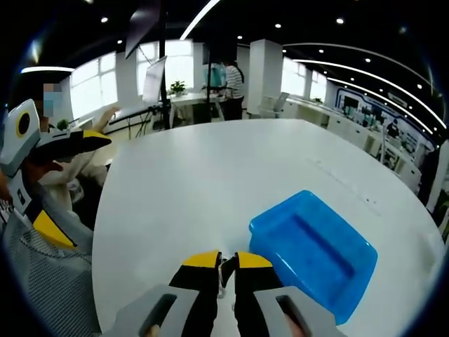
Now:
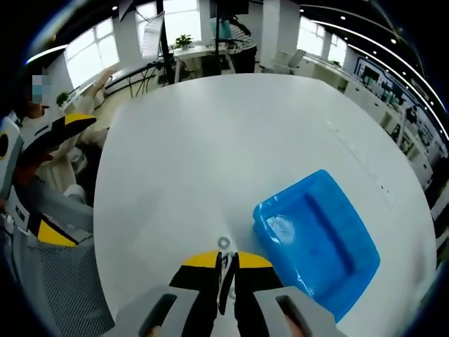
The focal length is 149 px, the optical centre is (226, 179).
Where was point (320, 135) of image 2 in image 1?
[303, 167]
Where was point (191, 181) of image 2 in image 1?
[191, 210]
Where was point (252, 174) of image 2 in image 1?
[245, 203]
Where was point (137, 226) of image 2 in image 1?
[140, 247]
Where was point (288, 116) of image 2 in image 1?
[274, 155]
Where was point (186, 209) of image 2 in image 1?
[187, 233]
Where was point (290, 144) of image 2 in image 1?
[277, 177]
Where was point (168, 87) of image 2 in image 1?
[164, 132]
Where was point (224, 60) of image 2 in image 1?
[214, 108]
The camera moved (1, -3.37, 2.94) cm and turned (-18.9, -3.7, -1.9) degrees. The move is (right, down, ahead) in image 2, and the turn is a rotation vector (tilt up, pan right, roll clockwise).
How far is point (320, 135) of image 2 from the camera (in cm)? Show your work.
Match in image 1: (303, 167)
Lens distortion: too large to triangulate
Estimated depth ≈ 29.9 cm
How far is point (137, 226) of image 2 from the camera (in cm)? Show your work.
Match in image 1: (140, 247)
Lens distortion: too large to triangulate
Estimated depth ≈ 17.6 cm
